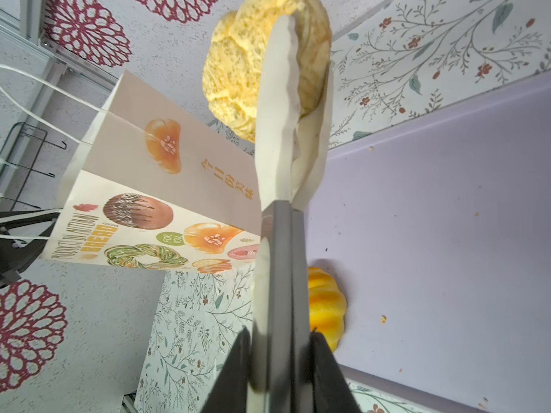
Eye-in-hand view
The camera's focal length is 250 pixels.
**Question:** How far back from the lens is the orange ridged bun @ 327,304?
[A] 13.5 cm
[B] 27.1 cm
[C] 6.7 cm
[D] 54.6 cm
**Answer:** [B] 27.1 cm

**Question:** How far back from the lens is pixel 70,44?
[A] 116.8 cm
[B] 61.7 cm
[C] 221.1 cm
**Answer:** [B] 61.7 cm

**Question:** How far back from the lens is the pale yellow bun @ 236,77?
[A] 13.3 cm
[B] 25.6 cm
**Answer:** [A] 13.3 cm

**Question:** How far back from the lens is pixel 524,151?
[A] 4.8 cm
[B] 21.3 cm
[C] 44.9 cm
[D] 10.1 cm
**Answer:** [B] 21.3 cm

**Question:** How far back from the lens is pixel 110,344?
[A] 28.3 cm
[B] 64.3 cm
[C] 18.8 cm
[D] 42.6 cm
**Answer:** [B] 64.3 cm

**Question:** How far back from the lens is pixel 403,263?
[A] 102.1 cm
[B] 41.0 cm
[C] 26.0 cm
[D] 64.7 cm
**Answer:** [C] 26.0 cm

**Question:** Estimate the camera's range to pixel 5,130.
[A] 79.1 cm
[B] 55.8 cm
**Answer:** [B] 55.8 cm

